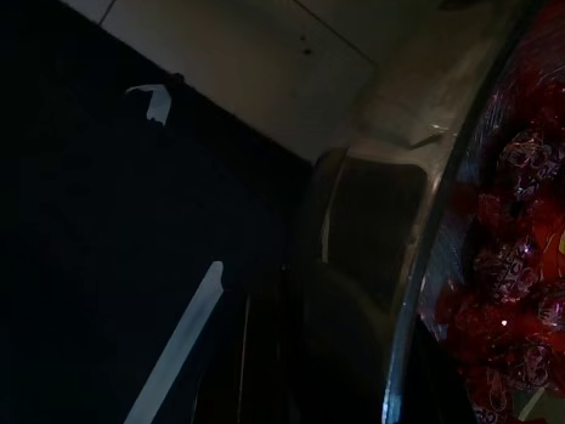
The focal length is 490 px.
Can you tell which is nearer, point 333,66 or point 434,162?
point 434,162

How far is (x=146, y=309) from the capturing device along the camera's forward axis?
0.68 metres

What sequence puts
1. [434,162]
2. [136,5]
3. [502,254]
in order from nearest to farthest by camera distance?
[434,162]
[502,254]
[136,5]

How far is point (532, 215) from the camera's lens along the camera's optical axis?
0.18 meters

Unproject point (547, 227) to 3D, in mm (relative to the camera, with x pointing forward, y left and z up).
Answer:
(180, -96, -6)

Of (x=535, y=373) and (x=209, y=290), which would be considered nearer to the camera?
(x=535, y=373)

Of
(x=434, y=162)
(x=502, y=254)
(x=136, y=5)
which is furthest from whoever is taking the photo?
(x=136, y=5)

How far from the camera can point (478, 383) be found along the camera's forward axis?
180 mm

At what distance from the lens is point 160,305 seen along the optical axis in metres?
0.68

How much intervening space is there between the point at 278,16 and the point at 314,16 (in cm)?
5.0

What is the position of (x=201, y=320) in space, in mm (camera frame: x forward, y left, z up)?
(709, 117, -154)

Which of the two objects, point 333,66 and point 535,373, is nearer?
point 535,373

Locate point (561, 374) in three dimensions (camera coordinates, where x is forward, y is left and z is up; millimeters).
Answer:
(187, -103, -60)

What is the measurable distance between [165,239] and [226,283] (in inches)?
4.30

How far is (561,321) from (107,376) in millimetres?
625

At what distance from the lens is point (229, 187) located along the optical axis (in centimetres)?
68.7

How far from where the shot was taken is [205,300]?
70.5 centimetres

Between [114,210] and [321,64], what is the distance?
34.1 cm

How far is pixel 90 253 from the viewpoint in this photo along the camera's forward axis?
2.087ft

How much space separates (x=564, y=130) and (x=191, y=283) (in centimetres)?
58.5

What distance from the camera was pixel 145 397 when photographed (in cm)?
71.0

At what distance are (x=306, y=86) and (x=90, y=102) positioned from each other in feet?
0.94

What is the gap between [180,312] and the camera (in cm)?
69.4
